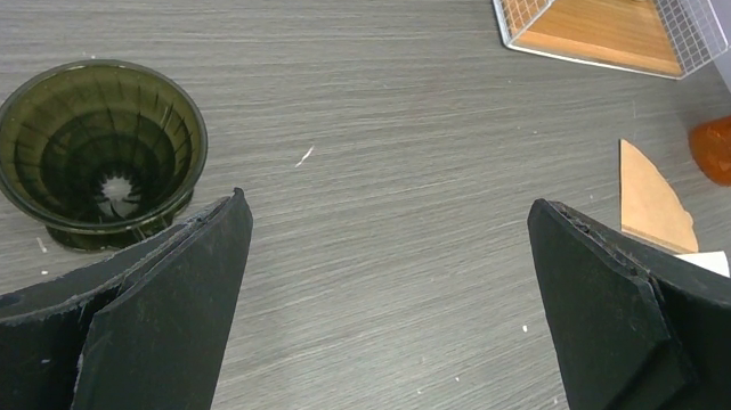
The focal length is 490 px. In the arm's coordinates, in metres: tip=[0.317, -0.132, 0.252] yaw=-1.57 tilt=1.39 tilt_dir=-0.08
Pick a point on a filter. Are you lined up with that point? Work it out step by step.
Filter: at (98, 136)
Going straight down, the gripper lands at: (259, 326)
Error right in the picture ≈ -0.122 m
Error up in the picture ≈ 0.105 m
Picture right, in the arm's axes = (cos(yaw), sin(yaw)) = (cos(-1.57), sin(-1.57)) = (0.001, -1.000)
Picture up, in the arm's axes = (-sin(yaw), cos(yaw)) = (1.000, 0.001)
Move = error right * picture right + error up * picture up = -0.122 * (0.001, -1.000) + 0.105 * (1.000, 0.001) = (0.105, 0.122) m
Goal = tip + move = (0.317, -0.132) + (0.105, 0.122) = (0.422, -0.010) m
Length of the move = sqrt(0.105^2 + 0.122^2) = 0.161 m
Lined up (within 0.02 m)? 0.161 >= 0.02, so no
